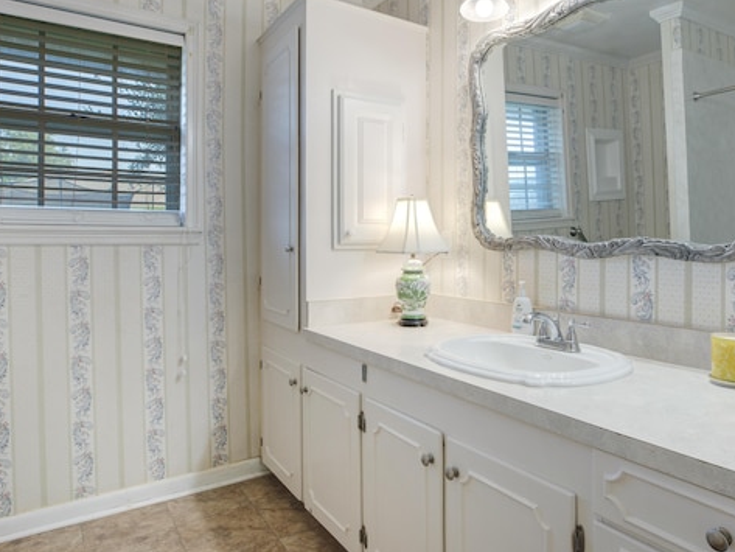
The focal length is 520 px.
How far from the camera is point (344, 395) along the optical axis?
5.90ft

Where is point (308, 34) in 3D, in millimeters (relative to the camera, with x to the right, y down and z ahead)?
(-233, -952, 2047)

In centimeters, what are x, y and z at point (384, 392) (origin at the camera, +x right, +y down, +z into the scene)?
(5, 36, 160)

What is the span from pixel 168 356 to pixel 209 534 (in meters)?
0.76

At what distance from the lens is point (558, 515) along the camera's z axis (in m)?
1.04

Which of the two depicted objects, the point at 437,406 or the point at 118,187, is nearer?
the point at 437,406

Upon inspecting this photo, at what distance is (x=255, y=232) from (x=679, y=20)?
1879 mm

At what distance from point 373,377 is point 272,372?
2.98 feet

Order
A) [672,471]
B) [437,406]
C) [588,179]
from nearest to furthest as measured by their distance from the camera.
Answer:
[672,471]
[437,406]
[588,179]

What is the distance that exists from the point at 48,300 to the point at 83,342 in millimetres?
217

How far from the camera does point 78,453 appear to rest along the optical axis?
221cm

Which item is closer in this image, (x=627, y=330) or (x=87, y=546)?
(x=627, y=330)

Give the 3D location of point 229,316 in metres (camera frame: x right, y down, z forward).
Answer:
(-0.66, 0.19, 2.51)

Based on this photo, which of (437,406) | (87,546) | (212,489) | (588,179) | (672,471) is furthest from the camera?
(212,489)

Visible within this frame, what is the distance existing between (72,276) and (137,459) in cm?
85

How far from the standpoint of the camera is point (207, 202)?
2.43 metres

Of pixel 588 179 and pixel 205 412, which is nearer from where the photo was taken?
pixel 588 179

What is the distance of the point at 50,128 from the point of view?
212 centimetres

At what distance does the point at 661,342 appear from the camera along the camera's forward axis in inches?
56.5

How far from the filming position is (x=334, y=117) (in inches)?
82.3

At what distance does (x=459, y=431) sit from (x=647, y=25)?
1274mm

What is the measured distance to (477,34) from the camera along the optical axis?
6.77 ft

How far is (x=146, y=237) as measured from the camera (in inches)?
90.0
